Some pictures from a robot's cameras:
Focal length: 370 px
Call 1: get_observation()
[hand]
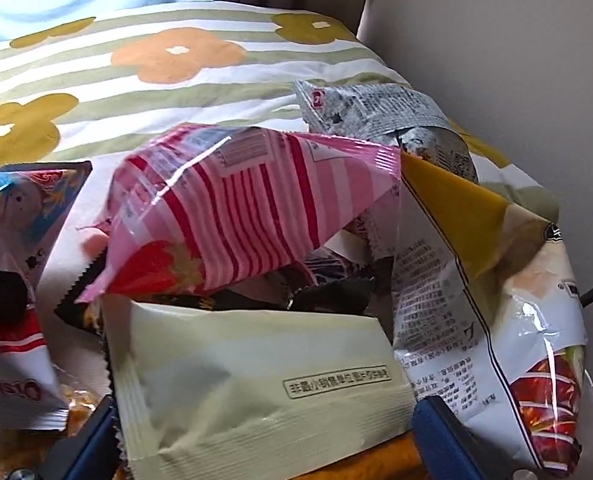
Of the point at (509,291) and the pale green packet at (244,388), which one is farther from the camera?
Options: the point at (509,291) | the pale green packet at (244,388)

the point at (509,291)

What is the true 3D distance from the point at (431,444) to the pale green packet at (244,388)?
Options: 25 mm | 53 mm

53 mm

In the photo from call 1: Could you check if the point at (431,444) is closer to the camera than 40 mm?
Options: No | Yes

No

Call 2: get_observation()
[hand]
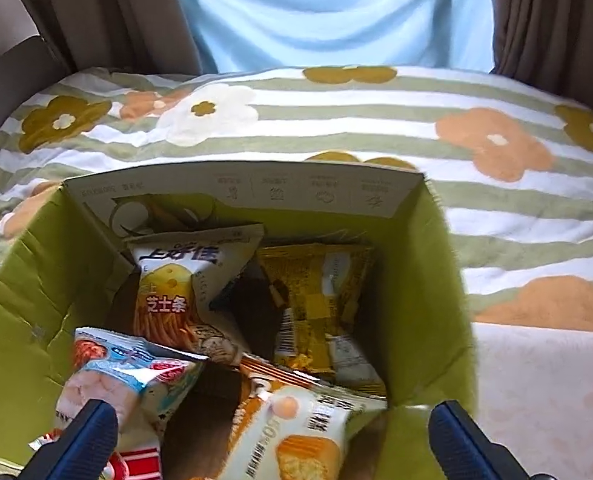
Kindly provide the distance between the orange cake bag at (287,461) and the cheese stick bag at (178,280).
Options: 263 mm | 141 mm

141 mm

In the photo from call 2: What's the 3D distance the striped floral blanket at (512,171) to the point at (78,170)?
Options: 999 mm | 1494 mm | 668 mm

999 mm

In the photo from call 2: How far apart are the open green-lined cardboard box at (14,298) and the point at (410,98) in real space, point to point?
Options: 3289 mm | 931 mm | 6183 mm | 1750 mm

931 mm

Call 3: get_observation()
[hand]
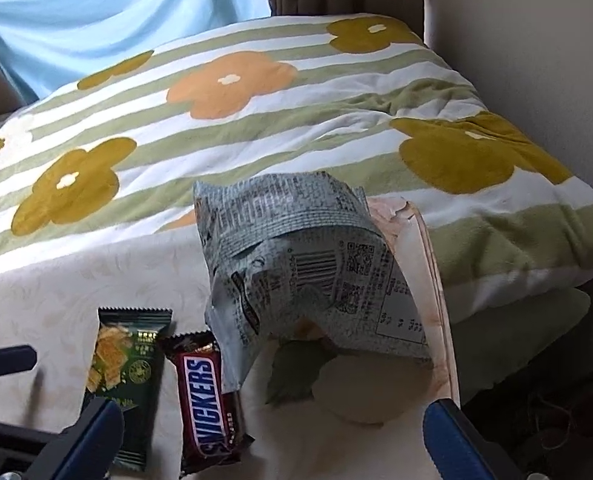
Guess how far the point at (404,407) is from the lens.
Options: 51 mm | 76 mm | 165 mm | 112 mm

165 mm

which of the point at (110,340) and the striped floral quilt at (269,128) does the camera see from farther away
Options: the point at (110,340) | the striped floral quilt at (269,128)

the striped floral quilt at (269,128)

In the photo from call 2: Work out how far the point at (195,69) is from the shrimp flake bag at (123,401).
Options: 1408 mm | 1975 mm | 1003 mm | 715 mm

1408 mm

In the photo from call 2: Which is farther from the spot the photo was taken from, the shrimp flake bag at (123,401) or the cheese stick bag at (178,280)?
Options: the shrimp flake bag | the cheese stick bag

the cheese stick bag

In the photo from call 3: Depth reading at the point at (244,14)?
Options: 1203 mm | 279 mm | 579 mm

1203 mm

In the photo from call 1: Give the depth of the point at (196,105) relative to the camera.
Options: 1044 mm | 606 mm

606 mm

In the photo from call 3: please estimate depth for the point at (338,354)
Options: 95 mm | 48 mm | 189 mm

189 mm

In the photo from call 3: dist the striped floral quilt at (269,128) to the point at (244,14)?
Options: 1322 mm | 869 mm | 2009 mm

869 mm

